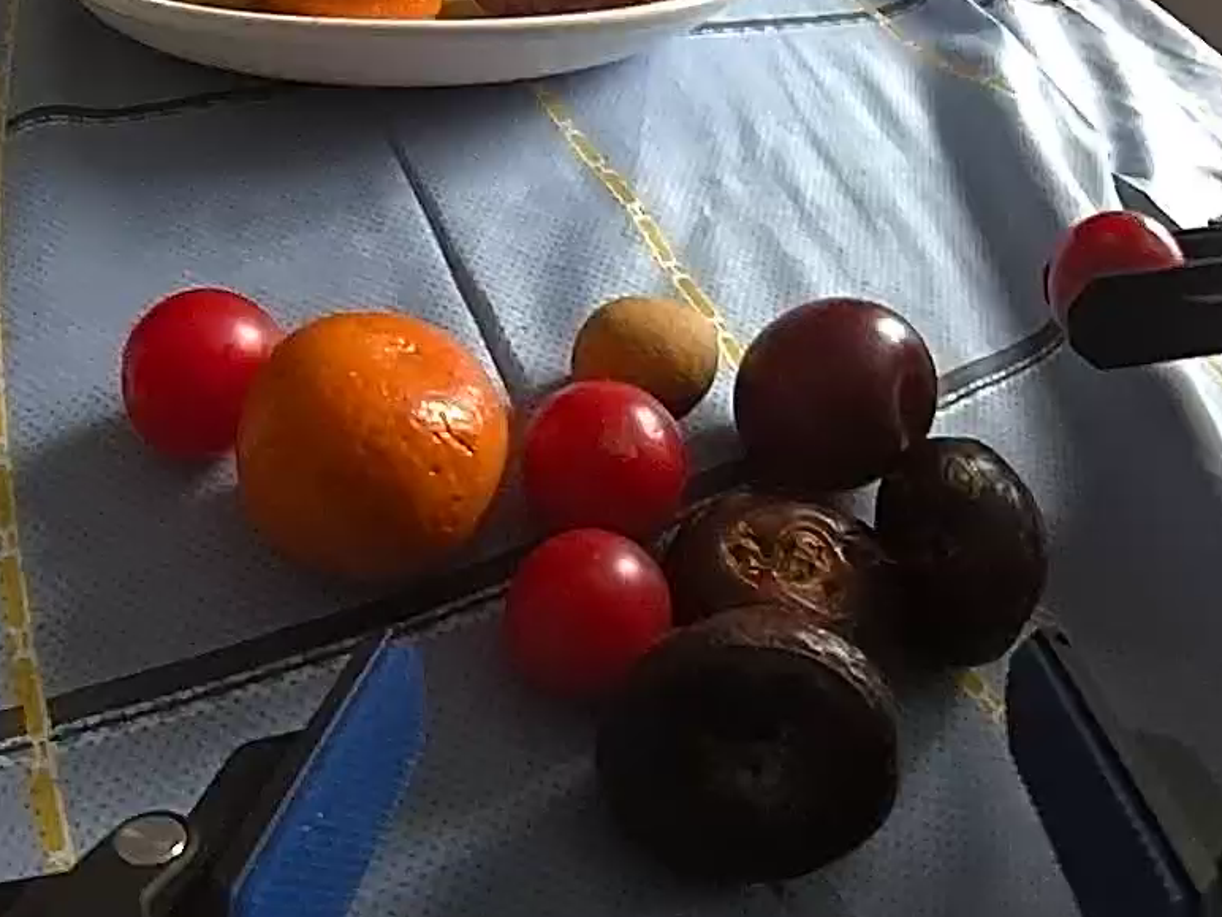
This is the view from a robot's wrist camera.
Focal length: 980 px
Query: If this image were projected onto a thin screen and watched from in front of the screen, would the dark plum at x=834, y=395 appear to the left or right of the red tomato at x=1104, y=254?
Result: left
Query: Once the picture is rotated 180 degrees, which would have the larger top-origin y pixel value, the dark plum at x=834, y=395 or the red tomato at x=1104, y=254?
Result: the red tomato
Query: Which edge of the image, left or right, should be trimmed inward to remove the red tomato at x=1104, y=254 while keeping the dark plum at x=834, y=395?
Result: right
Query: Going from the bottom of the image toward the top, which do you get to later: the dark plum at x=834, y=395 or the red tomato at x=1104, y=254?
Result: the red tomato
